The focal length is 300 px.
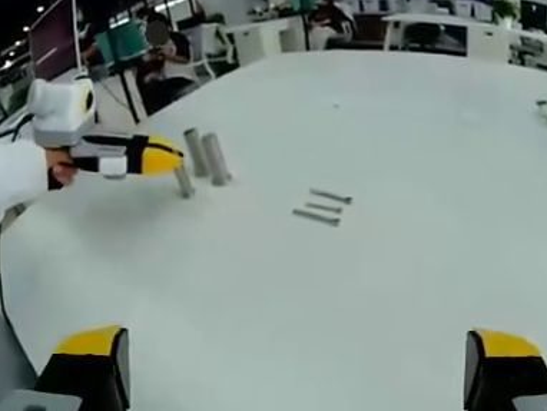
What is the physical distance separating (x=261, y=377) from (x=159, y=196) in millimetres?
288

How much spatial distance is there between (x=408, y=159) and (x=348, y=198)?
0.11 metres

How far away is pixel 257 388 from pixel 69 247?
31.8cm

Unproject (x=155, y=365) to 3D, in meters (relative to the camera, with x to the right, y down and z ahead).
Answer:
(-0.092, 0.124, 0.201)

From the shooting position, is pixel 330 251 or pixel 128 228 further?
pixel 128 228

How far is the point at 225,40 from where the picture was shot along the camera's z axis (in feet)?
10.59

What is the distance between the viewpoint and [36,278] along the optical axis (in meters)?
0.30

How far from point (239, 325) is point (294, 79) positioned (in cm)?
67.6

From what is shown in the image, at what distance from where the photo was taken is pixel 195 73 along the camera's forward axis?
2446mm

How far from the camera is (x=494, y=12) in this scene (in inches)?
78.04

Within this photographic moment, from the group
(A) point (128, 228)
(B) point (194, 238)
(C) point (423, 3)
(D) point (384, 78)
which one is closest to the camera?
(B) point (194, 238)

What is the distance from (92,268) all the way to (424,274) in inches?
13.41

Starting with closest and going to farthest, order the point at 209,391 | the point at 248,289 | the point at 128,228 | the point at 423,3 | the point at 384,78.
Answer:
1. the point at 209,391
2. the point at 248,289
3. the point at 128,228
4. the point at 384,78
5. the point at 423,3

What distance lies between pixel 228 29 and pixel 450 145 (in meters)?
3.70

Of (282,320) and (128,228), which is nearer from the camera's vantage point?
(282,320)

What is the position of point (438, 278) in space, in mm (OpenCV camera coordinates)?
(133, 60, 216)

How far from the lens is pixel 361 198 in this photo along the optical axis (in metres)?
0.32

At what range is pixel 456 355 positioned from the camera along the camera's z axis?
0.16m

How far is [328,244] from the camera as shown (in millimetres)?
273

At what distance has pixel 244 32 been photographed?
313.6 cm

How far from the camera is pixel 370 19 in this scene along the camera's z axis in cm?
420.8

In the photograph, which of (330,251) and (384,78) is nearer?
(330,251)

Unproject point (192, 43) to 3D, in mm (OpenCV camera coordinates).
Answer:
(-788, -1554, 2580)
